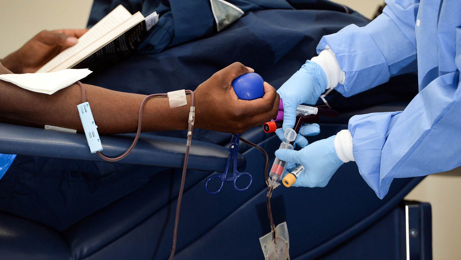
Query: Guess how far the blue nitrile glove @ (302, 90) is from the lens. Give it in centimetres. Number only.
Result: 59.5
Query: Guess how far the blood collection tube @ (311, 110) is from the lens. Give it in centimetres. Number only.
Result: 59.2
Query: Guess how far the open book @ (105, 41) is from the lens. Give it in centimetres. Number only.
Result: 62.3
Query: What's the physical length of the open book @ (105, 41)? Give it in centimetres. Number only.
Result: 21.7
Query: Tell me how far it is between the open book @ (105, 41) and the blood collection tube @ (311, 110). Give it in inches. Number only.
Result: 13.4
